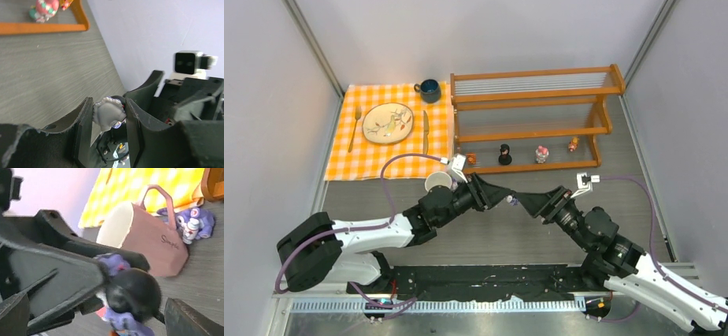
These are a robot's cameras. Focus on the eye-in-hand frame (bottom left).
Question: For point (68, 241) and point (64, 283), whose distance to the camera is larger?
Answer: Point (68, 241).

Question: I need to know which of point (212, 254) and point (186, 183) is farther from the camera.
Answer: Point (186, 183).

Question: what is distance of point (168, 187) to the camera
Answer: 529 millimeters.

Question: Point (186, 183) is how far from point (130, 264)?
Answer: 325 millimeters.

